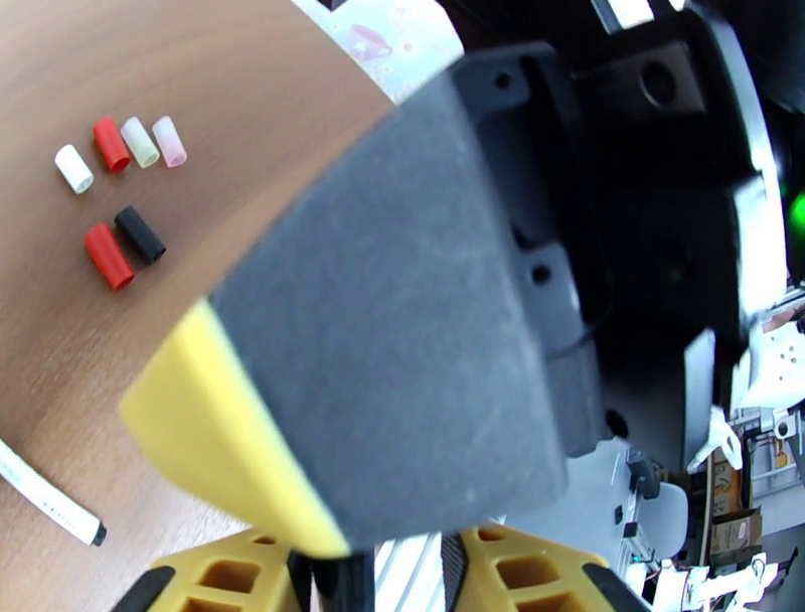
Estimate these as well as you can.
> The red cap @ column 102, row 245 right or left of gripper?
Left
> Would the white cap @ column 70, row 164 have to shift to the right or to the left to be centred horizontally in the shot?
Right
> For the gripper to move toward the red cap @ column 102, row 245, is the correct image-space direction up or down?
Up
